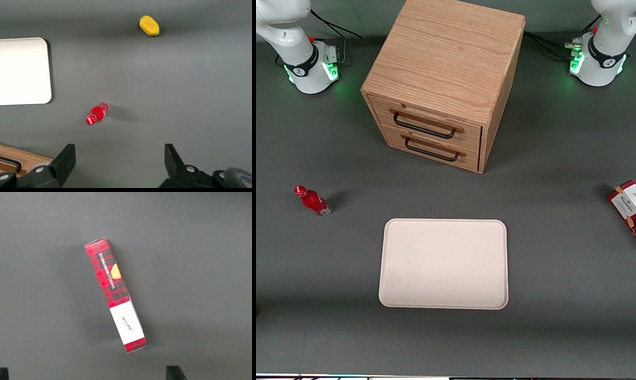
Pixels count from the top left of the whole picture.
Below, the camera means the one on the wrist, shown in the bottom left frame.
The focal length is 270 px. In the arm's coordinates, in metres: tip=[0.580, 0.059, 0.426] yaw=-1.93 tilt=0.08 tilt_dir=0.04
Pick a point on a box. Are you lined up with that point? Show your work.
Box: at (115, 294)
Going straight down, the gripper lands at: (103, 295)
Gap right in the picture ≈ 0.021 m
Gap up in the picture ≈ 0.001 m
Picture right, in the arm's axes = (cos(yaw), sin(yaw)) = (cos(-1.93), sin(-1.93)) = (-0.352, -0.936)
Picture up, in the arm's axes = (-sin(yaw), cos(yaw)) = (0.936, -0.352)
Move = gap right · picture right + gap up · picture up = 0.021 · (-0.352, -0.936) + 0.001 · (0.936, -0.352) = (-0.006, -0.020) m
New position = tip + move = (0.580, 0.059) + (-0.006, -0.020) = (0.574, 0.039) m
Length of the move = √((-0.006)² + (-0.020)²) = 0.021 m
Lined up (within 0.02 m)? 0.021 ≥ 0.02, so no
